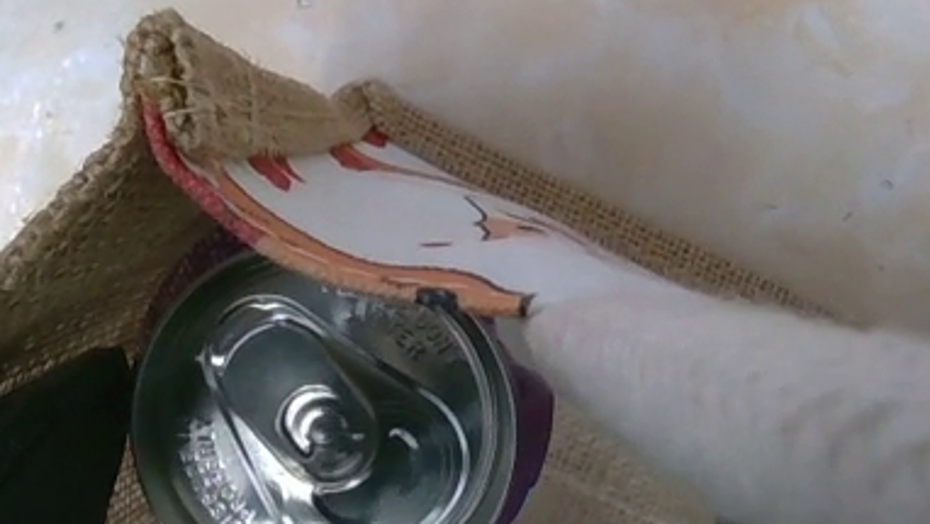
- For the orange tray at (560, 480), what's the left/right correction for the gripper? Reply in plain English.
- This image doesn't seem to have an orange tray in it.
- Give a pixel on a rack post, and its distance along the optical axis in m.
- No rack post in view, so I can't say.
